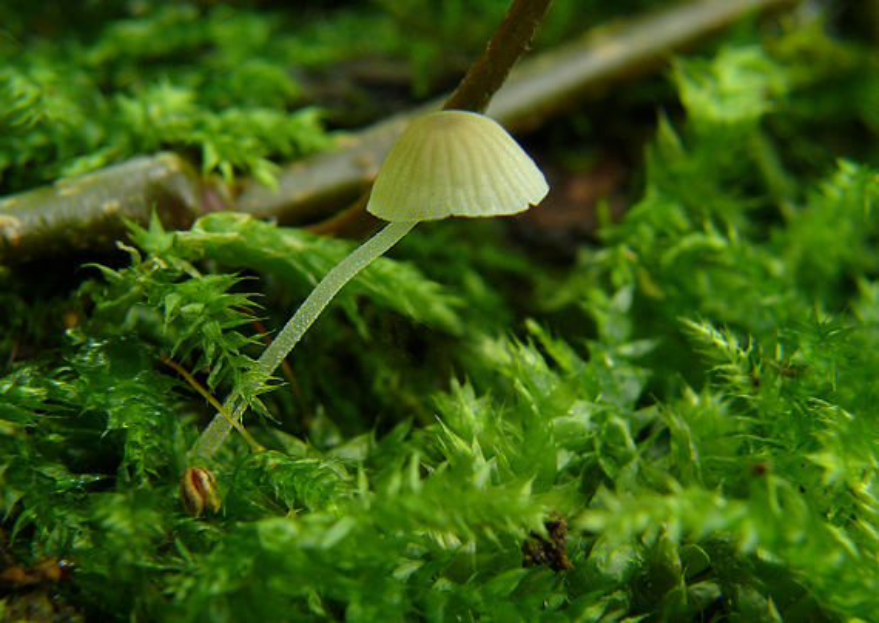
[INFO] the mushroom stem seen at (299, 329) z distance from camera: 72 mm
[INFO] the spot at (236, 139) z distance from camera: 95 mm
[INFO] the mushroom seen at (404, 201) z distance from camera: 66 mm
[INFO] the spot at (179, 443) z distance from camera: 73 mm
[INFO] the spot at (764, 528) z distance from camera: 58 mm
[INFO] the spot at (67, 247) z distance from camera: 83 mm
